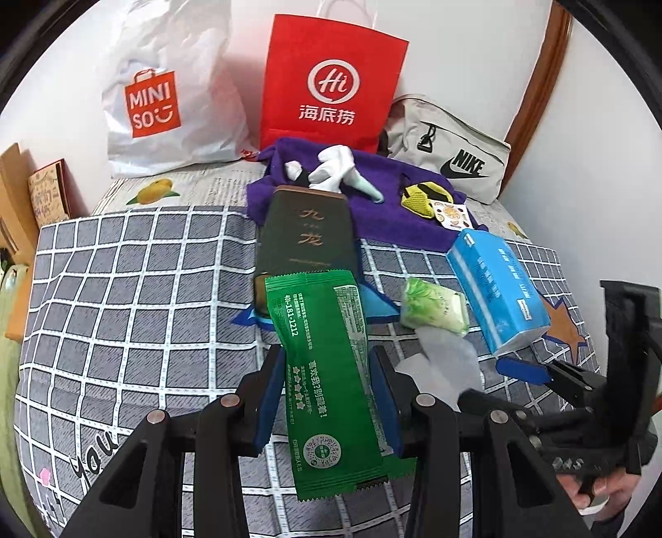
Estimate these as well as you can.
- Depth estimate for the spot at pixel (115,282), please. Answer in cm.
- 19.7 cm
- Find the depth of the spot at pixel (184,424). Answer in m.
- 0.067 m
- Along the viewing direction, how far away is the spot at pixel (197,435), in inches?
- 2.3 in
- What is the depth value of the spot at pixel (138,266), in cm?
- 21.3 cm
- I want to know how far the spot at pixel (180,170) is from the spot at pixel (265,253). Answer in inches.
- 11.7 in
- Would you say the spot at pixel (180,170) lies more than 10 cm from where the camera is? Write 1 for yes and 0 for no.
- 1
